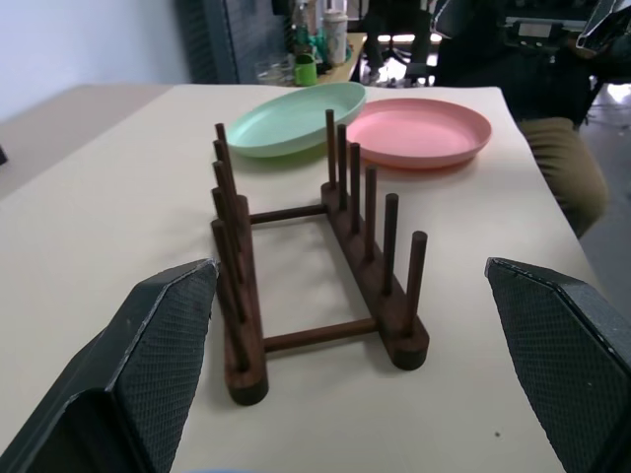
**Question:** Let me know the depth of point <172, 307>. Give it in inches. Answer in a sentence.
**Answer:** Point <172, 307> lies at roughly 3.0 in from the camera.

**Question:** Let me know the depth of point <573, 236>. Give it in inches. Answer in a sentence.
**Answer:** Point <573, 236> lies at roughly 13.3 in from the camera.

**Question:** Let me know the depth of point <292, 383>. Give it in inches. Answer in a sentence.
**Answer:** Point <292, 383> lies at roughly 9.4 in from the camera.

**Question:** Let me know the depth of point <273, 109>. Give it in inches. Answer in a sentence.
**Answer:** Point <273, 109> lies at roughly 24.3 in from the camera.

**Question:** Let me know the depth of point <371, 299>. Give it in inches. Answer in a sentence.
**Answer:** Point <371, 299> lies at roughly 10.6 in from the camera.

